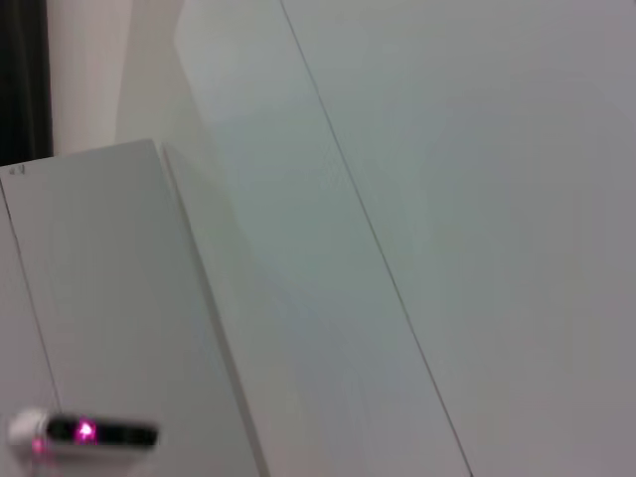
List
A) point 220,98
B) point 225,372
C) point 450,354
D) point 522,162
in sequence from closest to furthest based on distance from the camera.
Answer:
1. point 522,162
2. point 450,354
3. point 220,98
4. point 225,372

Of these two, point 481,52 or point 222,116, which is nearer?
point 481,52

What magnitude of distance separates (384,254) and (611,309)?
0.839ft

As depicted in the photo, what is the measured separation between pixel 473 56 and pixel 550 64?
0.235ft

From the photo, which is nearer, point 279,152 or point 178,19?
point 279,152

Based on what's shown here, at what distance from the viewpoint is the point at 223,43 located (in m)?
0.878

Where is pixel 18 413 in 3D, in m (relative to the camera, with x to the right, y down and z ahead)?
(-0.608, 0.344, 1.206)

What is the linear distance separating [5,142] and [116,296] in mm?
3169

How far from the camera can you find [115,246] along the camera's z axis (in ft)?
4.398

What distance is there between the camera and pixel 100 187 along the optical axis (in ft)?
4.536

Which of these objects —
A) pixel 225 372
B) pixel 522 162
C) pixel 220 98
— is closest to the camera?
pixel 522 162

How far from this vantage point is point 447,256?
1.789 ft

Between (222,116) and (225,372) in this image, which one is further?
(225,372)

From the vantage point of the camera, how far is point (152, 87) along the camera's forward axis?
52.46 inches

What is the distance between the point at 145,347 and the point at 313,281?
2.066 ft

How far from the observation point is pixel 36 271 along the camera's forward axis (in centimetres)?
131.0

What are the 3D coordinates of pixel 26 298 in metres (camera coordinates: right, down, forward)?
(-0.632, 0.123, 1.289)

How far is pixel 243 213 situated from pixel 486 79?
0.559 metres

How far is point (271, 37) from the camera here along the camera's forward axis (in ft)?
2.428

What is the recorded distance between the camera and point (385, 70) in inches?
22.12

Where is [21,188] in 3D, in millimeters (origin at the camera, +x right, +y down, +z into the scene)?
(-684, -118, 1371)

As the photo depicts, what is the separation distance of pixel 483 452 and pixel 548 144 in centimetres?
30.2

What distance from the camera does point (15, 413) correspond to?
1.206 m
